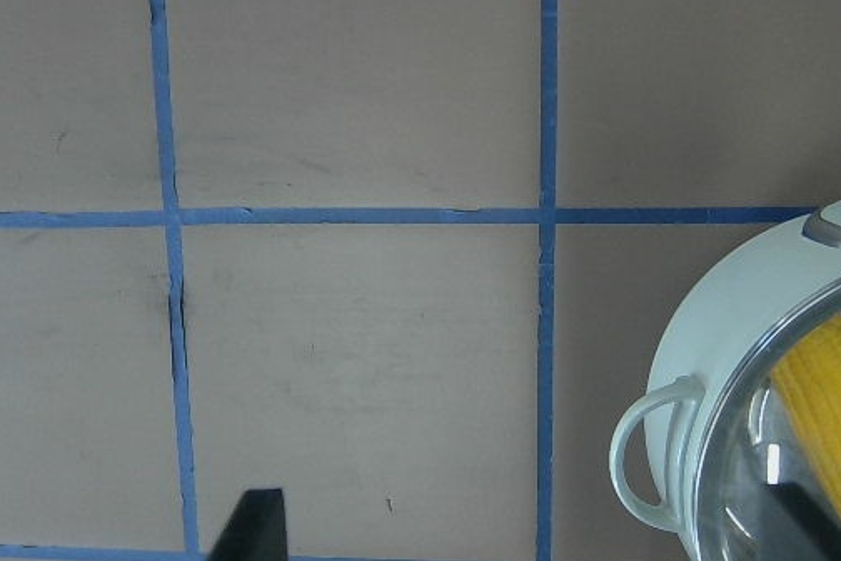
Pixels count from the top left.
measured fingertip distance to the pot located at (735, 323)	9.6 inches.
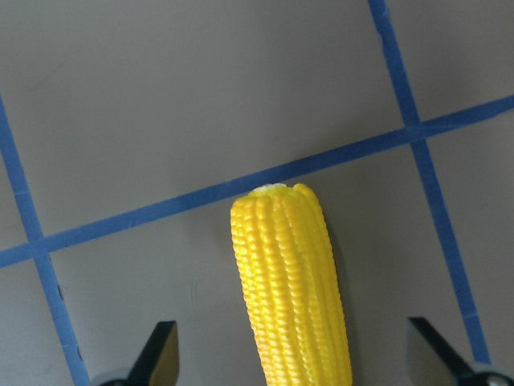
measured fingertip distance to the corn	1.1 inches.
